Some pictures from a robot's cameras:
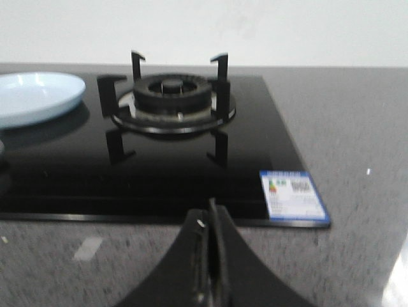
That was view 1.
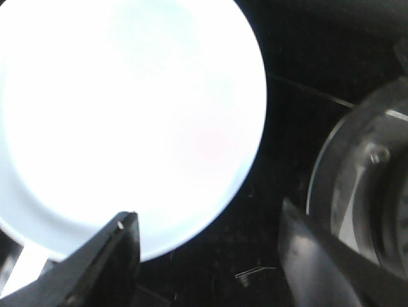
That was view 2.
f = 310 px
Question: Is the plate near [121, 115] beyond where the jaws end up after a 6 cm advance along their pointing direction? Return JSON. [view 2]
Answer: {"result": true}

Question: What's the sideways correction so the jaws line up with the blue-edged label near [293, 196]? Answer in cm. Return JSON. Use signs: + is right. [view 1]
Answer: {"right_cm": 7.4}

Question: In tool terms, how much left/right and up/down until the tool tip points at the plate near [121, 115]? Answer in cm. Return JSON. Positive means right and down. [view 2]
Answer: {"right_cm": -5.6, "down_cm": -1.8}

